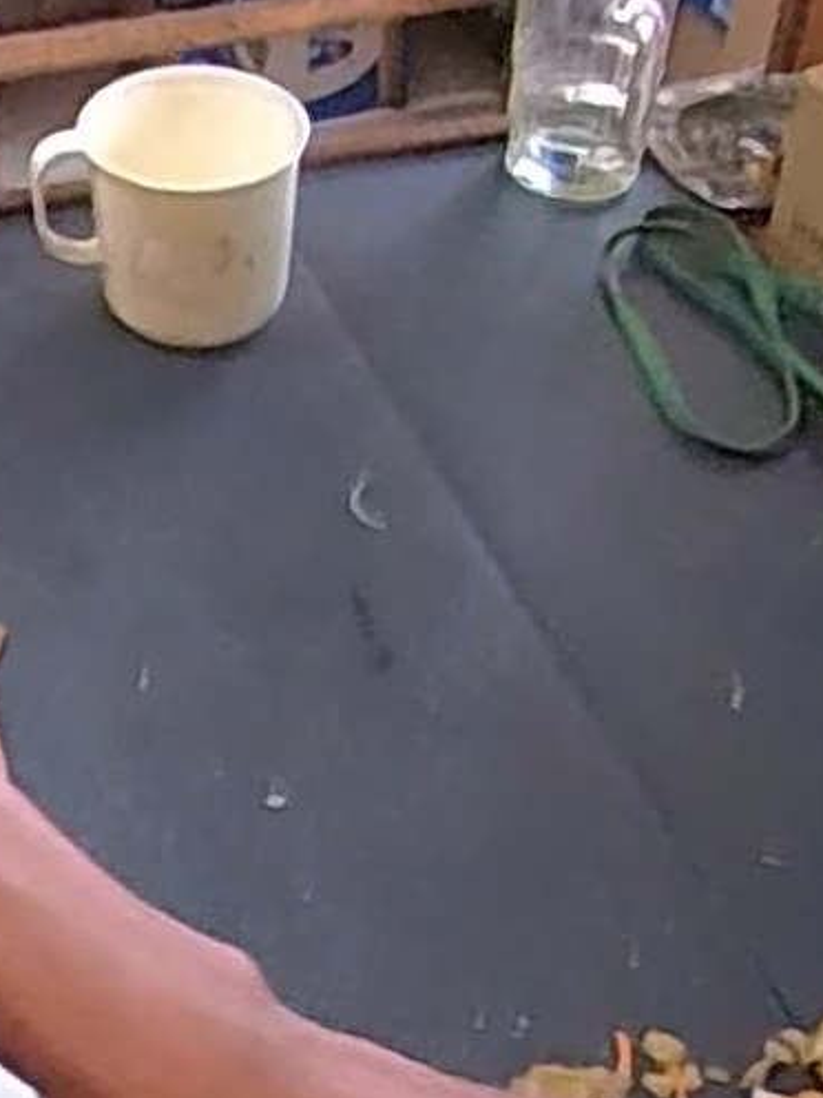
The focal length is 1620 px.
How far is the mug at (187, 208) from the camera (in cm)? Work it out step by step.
Edge pixels: (187, 63), (187, 350)
True size ≈ 12.1 cm
Size in pixels = 350 − 63 = 287 px
Depth = focal length × true size ÷ size in pixels = 1620 × 12.1 ÷ 287 = 68.3 cm
